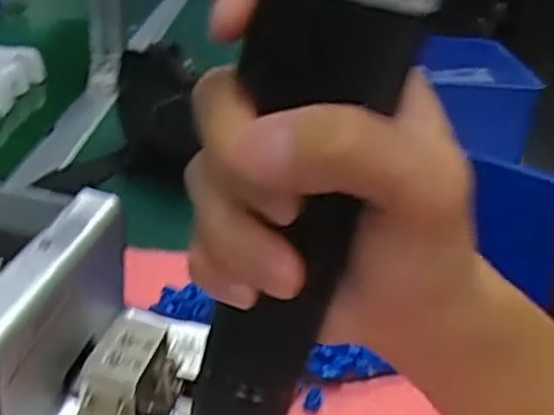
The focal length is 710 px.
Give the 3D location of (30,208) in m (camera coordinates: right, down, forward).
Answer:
(-0.122, 0.001, 0.348)

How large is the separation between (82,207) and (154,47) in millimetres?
456

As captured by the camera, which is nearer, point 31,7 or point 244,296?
point 244,296

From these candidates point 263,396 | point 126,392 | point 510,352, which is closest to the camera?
point 263,396

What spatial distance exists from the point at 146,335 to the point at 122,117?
0.440 m

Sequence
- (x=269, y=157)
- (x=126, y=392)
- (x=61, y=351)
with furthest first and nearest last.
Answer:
(x=61, y=351), (x=126, y=392), (x=269, y=157)

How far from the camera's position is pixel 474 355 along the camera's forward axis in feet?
0.791

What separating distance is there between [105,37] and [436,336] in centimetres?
74.0

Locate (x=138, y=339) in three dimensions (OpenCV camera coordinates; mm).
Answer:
(-62, 59, 316)

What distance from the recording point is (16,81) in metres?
0.814

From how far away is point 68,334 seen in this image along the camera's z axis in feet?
1.090

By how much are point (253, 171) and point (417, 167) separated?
0.132 feet

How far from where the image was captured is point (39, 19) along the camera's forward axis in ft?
3.772

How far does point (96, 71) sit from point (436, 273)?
0.773 meters

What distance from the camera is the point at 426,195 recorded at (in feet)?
0.583

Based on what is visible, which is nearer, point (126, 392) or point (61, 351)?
point (126, 392)

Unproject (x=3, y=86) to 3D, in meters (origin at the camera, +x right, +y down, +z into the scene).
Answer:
(-0.304, -0.135, 0.781)

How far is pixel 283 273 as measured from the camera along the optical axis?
192 mm

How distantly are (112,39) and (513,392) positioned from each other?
73.8cm

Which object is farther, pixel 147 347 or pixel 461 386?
pixel 147 347

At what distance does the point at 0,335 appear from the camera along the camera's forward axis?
24.1 centimetres

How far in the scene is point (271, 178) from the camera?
17.5 centimetres

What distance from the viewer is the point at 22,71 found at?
83.1 cm
